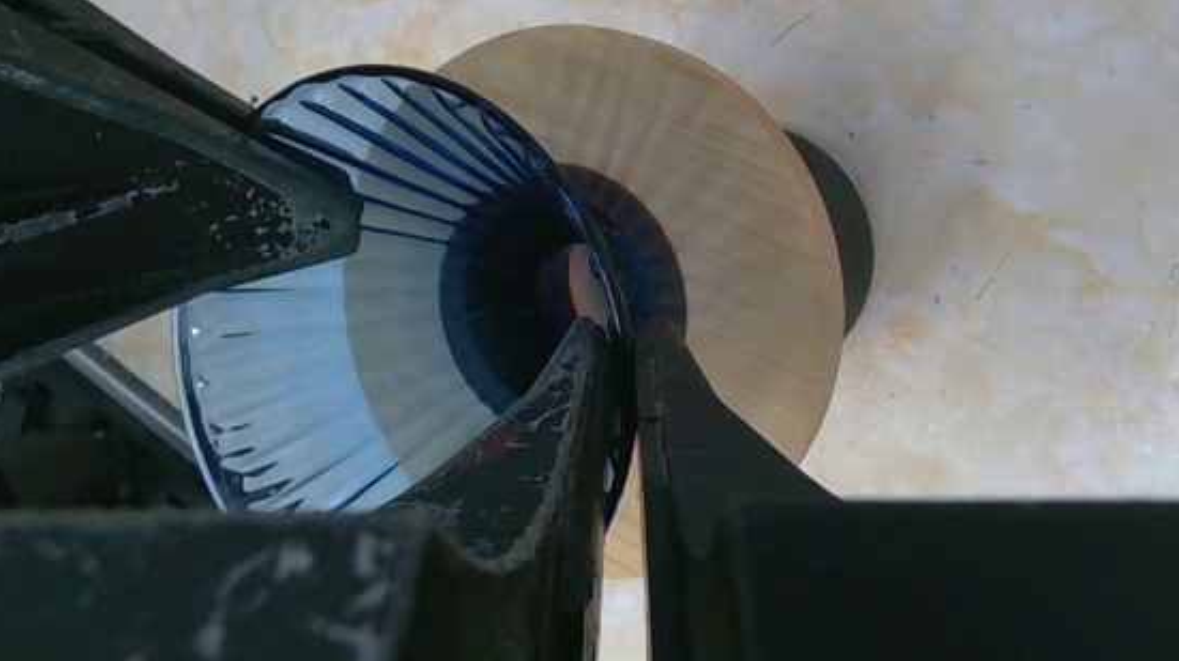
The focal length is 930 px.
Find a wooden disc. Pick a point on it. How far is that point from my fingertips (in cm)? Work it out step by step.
Where the fingertips would meet: at (630, 335), depth ≈ 14.9 cm
Wooden disc: at (638, 116), depth ≈ 18.9 cm
Ahead = object depth − fingertip depth = 18.9 − 14.9 = 4.0 cm
Right of the fingertips ≈ 0.1 cm
Down from the fingertips ≈ -3.9 cm
Straight-line distance = √(ahead² + right² + down²) = √(4.0² + 0.1² + (-3.9)²) = 5.6 cm
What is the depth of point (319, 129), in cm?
16.4
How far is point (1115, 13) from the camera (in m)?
0.280
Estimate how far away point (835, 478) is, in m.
0.325
